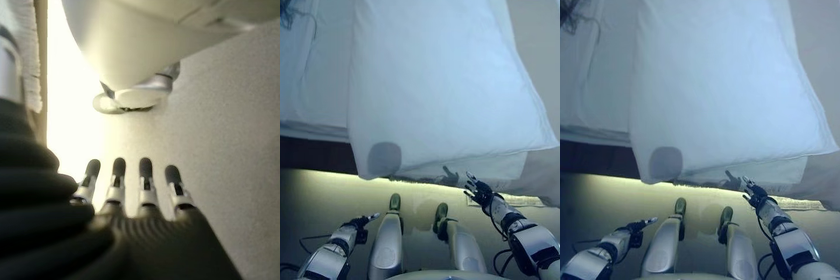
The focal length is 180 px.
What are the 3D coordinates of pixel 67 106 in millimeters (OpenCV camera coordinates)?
(-222, -102, 542)

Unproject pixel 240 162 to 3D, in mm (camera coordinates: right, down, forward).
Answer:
(316, 70, 628)

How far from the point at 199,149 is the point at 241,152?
0.128m

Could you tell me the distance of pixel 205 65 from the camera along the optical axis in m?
0.596

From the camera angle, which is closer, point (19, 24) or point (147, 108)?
point (19, 24)

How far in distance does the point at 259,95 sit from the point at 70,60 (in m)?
0.597

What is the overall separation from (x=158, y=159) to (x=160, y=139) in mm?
62

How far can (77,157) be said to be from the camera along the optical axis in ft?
1.819

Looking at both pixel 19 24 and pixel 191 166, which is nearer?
pixel 19 24

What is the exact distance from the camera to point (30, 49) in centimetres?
36.7

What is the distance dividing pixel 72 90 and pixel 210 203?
562 millimetres

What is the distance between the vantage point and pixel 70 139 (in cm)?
54.8

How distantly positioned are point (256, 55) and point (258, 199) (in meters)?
0.452

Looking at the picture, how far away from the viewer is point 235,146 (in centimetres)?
62.3

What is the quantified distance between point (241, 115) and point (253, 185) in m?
0.225

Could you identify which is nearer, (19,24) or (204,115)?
(19,24)

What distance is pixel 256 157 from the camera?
2.068 feet

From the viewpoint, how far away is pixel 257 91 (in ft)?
2.015

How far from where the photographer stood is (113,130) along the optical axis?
57.1cm

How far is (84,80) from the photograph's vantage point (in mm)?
545

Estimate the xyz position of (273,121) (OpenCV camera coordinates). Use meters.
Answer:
(0.416, -0.061, 0.626)
